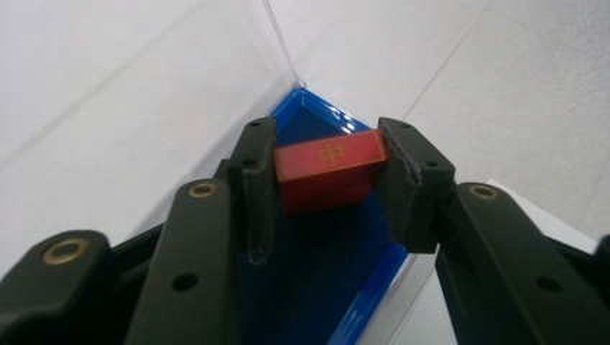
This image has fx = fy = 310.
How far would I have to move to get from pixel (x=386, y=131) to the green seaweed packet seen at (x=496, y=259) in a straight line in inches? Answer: I'd need a view that shows the green seaweed packet, and this one doesn't.
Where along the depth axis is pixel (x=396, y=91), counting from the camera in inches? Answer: 6.7 in
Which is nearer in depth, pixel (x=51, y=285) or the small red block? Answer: pixel (x=51, y=285)
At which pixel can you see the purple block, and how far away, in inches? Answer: This image doesn't seem to have a purple block in it.
